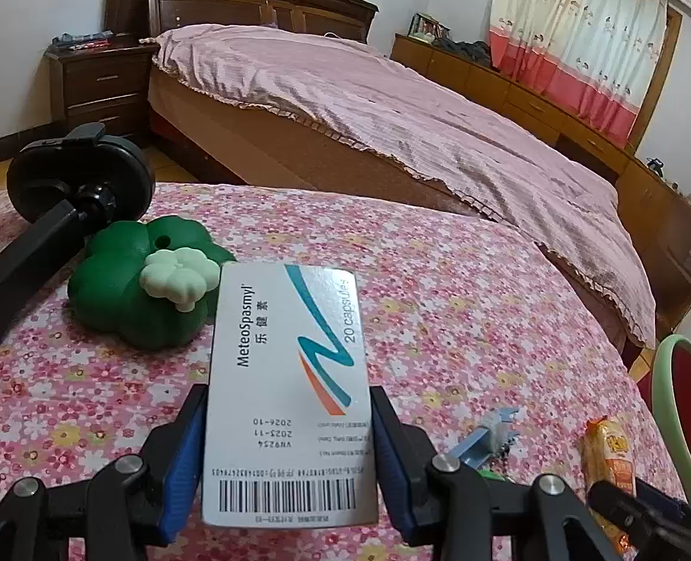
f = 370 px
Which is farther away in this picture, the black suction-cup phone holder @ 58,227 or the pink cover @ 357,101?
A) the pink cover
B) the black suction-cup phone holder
A
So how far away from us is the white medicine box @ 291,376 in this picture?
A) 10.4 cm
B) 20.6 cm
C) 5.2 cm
A
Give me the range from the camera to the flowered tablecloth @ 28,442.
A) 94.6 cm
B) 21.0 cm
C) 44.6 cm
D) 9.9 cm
D
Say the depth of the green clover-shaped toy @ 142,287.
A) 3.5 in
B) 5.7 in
B
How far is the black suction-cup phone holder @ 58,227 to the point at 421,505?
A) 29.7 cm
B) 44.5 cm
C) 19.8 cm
C
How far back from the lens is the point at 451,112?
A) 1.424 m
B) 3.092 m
A
